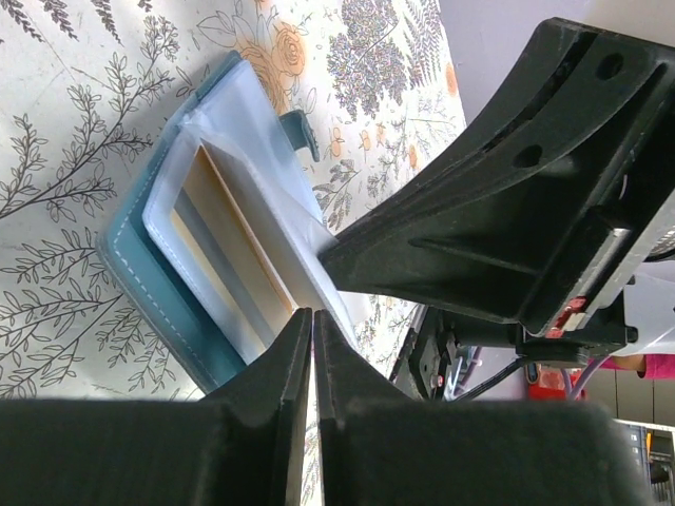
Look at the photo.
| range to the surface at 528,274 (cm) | 16.9 |
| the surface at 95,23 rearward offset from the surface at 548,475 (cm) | 13.0 |
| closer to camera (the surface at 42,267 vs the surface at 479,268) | surface at 42,267 |
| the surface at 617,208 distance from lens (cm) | 15.6 |
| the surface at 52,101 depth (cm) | 14.6 |
